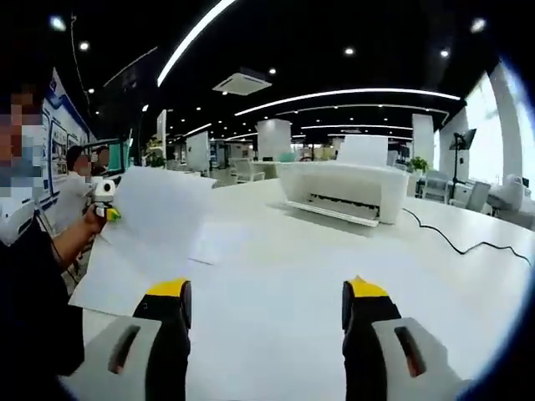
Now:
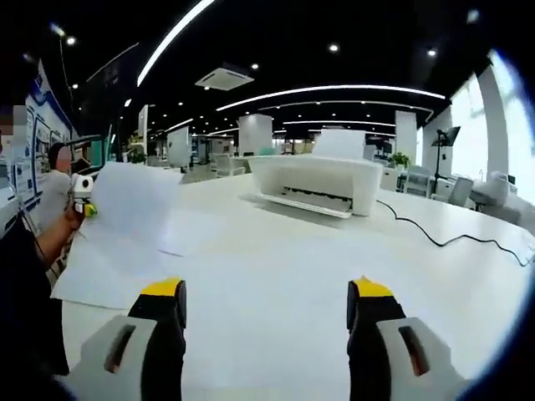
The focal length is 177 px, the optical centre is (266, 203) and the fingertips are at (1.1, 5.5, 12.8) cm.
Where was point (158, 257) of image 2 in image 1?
[186, 265]
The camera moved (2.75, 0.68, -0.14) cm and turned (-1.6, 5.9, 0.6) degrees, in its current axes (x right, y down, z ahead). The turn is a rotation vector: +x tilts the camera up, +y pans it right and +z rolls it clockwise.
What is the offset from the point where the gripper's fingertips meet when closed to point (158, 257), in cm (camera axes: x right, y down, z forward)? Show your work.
In image 1: (186, 265)
Lens distortion: too large to triangulate
Depth by eye ≈ 24.9 cm
Right of the camera ≈ -18.4 cm
Down from the camera ≈ 9.3 cm
Offset = (right, down, depth) − fingertips = (-18.4, 9.3, 24.9) − (1.1, 5.5, 12.8) = (-19.5, 3.8, 12.1) cm
Would the fingertips close on that exact spot? no
